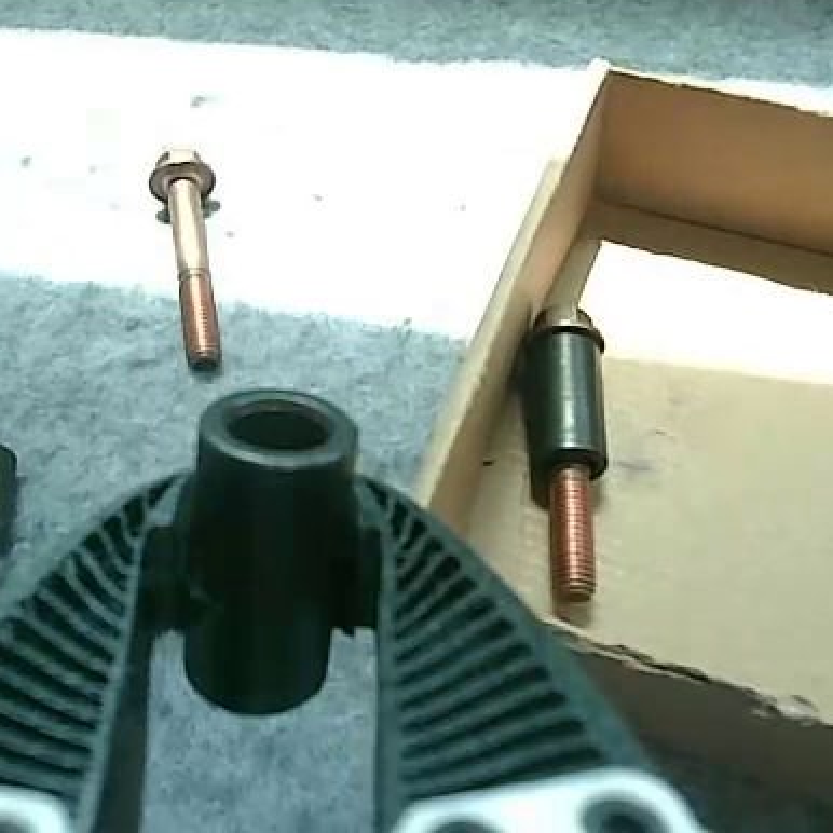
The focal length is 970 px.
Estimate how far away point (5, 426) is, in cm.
25.9
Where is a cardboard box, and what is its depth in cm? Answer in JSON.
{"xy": [769, 175], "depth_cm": 26.5}
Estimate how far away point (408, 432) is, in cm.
25.1
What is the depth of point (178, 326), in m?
0.28
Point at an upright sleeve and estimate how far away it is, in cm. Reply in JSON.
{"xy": [279, 575], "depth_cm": 10.7}
